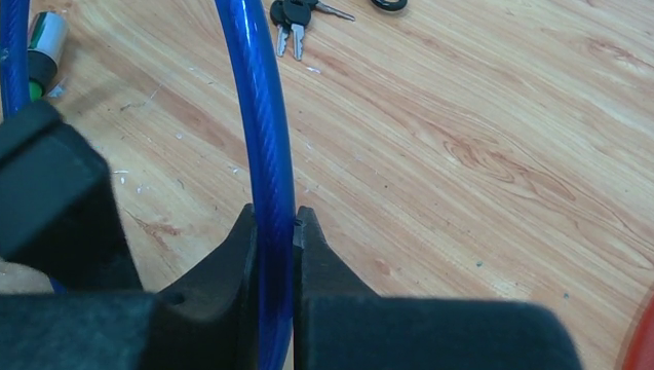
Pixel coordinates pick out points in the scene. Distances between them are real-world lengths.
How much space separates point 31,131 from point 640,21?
49.3 centimetres

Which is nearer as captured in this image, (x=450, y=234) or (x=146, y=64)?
(x=450, y=234)

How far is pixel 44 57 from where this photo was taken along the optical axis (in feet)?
0.786

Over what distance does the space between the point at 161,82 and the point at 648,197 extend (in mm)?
311

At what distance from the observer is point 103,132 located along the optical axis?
239mm

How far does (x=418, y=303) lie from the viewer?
3.4 cm

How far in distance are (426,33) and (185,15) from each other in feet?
0.601

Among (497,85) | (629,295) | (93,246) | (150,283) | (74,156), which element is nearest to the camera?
(74,156)

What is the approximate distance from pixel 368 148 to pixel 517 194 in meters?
0.092

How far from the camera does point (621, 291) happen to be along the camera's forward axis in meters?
0.243

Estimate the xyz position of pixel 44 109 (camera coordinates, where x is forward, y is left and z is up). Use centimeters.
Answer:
(7.2, 4.8, 1.3)

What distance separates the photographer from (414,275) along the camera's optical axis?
22.6 cm

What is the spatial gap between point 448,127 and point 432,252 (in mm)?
92

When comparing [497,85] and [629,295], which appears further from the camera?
[497,85]

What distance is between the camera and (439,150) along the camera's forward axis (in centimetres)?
27.5

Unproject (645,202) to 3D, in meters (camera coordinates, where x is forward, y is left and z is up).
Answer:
(0.282, -0.195, -0.011)

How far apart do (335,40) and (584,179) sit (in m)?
0.188

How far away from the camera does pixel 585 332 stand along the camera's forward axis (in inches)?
8.89

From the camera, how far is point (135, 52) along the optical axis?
277mm

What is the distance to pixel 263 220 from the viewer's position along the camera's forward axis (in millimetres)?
119

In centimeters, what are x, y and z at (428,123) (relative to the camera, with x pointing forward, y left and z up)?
(28.7, -6.5, 4.0)

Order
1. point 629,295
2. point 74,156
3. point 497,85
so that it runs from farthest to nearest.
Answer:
point 497,85 → point 629,295 → point 74,156

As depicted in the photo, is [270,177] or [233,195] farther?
[233,195]
